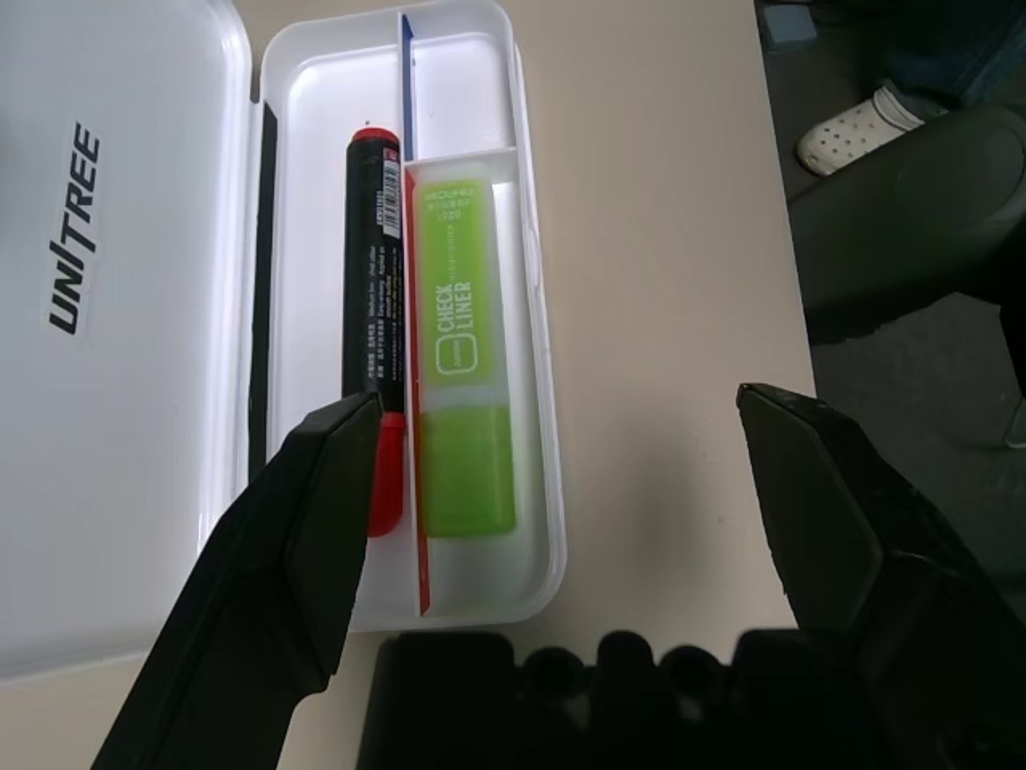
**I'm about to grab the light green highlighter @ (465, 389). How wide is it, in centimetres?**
2.4cm.

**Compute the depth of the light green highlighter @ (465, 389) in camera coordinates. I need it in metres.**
0.172m.

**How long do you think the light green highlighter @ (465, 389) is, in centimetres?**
10.4cm.

